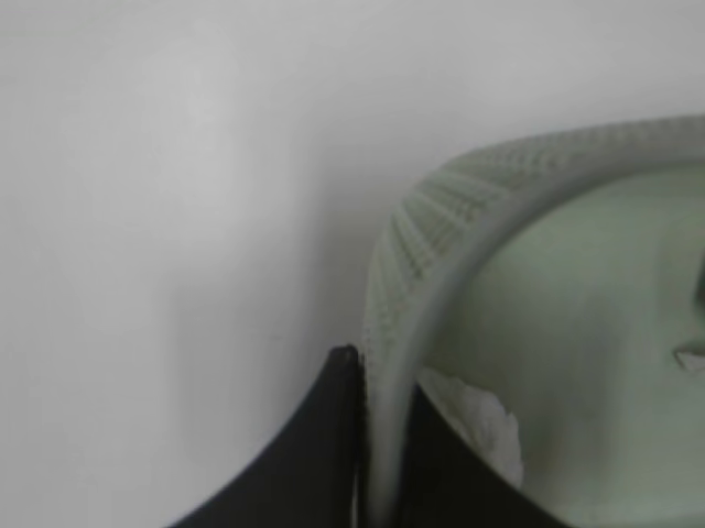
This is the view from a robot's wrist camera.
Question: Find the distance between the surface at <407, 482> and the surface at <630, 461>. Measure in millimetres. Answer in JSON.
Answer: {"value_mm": 141}

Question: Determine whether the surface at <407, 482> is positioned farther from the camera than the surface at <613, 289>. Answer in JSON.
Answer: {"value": false}

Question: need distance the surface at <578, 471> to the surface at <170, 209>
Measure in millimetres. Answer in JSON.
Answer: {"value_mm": 154}

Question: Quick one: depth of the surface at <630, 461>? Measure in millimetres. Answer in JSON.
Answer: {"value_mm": 177}

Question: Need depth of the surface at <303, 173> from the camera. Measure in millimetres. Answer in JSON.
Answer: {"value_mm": 171}

